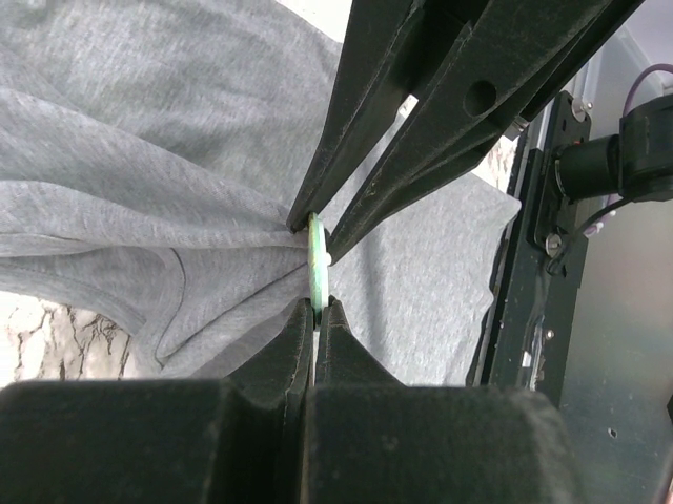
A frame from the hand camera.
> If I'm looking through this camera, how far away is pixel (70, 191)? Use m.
0.179 m.
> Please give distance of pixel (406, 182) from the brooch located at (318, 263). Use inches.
1.5 in.
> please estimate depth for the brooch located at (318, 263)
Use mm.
137 mm.
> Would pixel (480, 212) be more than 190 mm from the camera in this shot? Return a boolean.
True
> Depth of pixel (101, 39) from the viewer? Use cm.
22.3 cm.
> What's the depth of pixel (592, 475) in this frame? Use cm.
49.0 cm.
